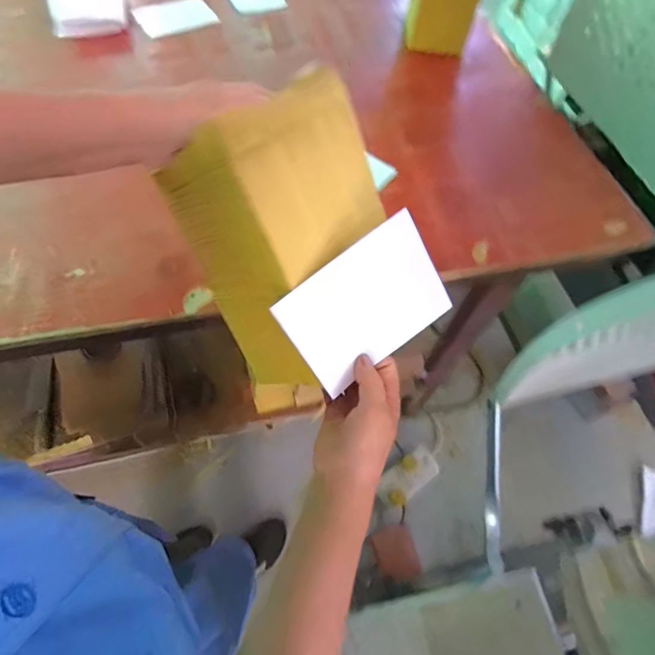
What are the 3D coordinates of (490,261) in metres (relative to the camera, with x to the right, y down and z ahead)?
(0.232, -0.094, 0.580)

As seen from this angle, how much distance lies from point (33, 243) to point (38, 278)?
7.8cm

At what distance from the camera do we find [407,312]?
39.2 cm

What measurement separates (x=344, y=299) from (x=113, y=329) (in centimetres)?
31.8

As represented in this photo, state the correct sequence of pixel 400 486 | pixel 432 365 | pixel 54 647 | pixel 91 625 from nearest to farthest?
pixel 54 647, pixel 91 625, pixel 432 365, pixel 400 486

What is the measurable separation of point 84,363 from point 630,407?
179.8cm

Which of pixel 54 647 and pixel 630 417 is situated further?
pixel 630 417

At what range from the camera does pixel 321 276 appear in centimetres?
34.4

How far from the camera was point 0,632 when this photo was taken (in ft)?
0.585

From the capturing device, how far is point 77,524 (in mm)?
247

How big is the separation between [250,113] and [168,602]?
0.349 m

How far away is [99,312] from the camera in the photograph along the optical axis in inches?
19.98

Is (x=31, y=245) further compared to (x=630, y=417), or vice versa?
(x=630, y=417)

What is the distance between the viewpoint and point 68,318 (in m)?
0.497

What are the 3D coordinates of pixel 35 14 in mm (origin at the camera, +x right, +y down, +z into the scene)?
(-582, -625, 809)

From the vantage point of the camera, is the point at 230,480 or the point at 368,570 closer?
the point at 368,570

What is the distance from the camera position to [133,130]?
305 millimetres

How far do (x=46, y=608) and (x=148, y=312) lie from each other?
36.4cm

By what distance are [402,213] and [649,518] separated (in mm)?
1455

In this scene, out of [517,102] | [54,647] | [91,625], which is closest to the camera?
[54,647]

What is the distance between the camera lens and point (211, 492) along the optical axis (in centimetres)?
124.5

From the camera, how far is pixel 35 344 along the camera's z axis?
496 mm

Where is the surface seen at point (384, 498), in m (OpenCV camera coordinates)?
(0.172, 0.518, 1.240)
